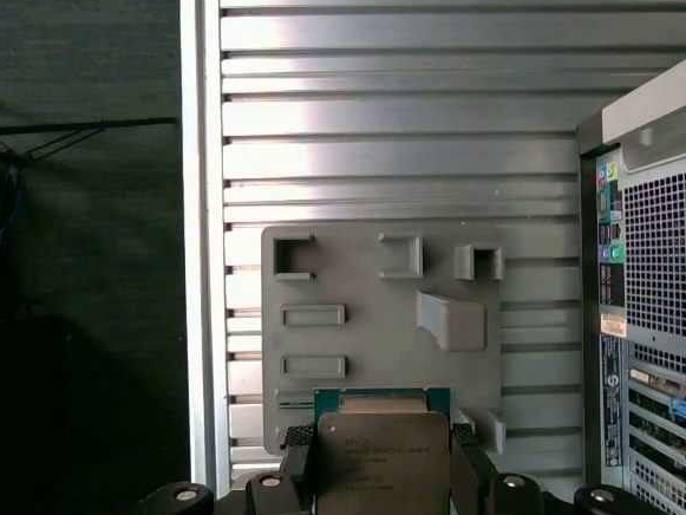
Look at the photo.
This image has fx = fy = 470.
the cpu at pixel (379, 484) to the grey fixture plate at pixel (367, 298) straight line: 11.0 in
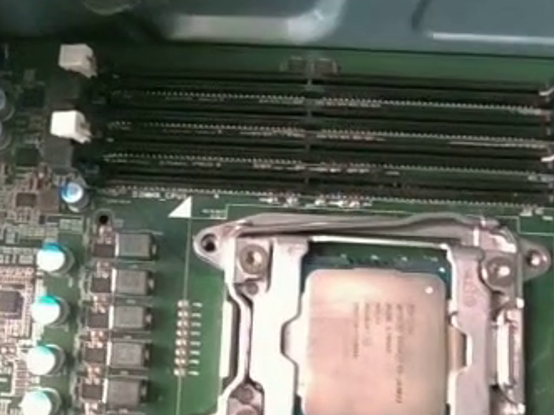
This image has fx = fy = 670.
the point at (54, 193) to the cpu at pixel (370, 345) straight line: 4.0 in
